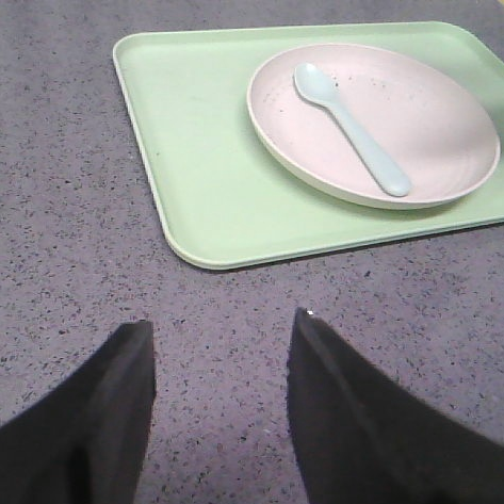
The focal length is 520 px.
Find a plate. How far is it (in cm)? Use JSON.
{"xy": [427, 122], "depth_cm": 44.8}
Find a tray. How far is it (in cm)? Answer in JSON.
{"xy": [233, 208], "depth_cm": 36.5}
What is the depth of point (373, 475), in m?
0.07
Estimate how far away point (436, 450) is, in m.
0.07
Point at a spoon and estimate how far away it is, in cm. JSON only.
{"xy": [316, 87], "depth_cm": 45.1}
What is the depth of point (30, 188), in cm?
35.8
